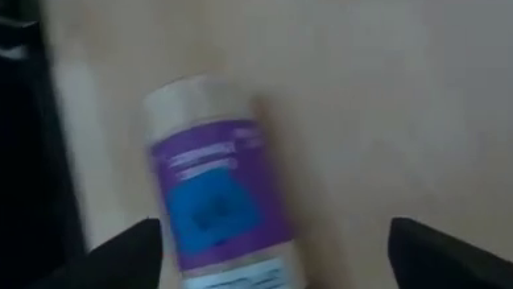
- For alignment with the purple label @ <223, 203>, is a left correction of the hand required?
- Yes
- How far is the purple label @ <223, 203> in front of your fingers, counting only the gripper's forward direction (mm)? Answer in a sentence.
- The fingertips would come level with the purple label @ <223, 203> after a forward move of 41 millimetres.
